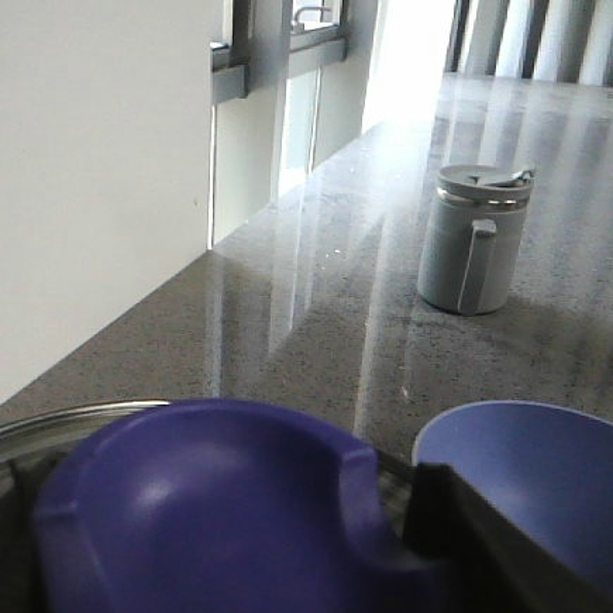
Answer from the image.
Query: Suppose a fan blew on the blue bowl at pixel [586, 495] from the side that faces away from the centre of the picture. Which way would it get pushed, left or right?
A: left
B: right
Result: A
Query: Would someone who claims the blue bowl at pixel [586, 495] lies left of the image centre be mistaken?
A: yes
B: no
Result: A
